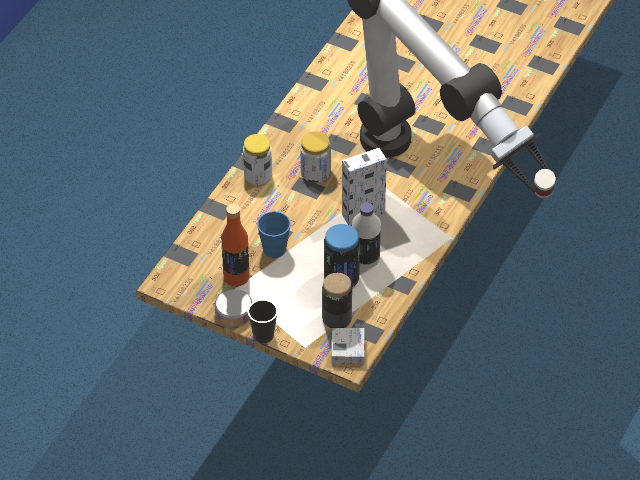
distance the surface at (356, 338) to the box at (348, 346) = 0.03 metres
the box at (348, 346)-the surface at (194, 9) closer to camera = the box at (348, 346)
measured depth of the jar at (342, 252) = 4.73 metres
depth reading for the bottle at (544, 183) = 4.62 metres
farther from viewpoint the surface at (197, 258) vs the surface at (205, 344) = the surface at (205, 344)
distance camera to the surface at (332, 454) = 5.45 metres
